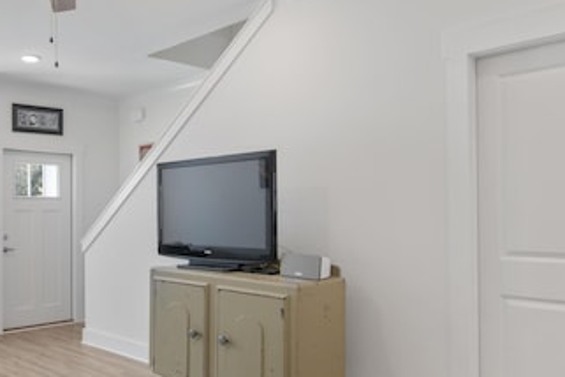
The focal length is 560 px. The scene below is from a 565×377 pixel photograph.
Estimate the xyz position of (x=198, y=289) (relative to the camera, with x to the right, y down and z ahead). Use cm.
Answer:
(-50, 59, 323)

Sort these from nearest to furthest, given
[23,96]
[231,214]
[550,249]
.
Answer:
[550,249] → [231,214] → [23,96]

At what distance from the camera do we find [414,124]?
10.1 ft

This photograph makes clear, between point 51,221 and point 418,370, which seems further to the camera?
point 51,221

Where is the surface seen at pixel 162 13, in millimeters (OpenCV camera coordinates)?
(-836, -1206, 3854)

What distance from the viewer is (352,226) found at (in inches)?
129

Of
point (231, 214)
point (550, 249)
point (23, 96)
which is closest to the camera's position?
point (550, 249)

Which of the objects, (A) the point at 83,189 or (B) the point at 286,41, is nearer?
(B) the point at 286,41

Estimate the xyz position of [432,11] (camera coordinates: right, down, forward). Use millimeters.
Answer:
(715, -877, 3049)

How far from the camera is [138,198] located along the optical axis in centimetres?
440

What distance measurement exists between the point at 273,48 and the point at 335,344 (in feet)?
6.03

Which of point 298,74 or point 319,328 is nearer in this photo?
point 319,328

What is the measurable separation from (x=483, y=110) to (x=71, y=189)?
4.50 metres

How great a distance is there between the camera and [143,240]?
14.4 feet

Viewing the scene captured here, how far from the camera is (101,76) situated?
5.45 meters

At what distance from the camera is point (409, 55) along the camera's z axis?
3113 mm

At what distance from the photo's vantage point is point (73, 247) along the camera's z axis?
598 centimetres

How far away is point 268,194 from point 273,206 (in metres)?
0.07

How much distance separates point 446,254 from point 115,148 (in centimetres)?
450

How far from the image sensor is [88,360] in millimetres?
4330

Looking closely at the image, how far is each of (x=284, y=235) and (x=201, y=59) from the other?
2.29m

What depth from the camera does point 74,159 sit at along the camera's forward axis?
236 inches

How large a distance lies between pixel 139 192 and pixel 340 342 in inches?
81.6
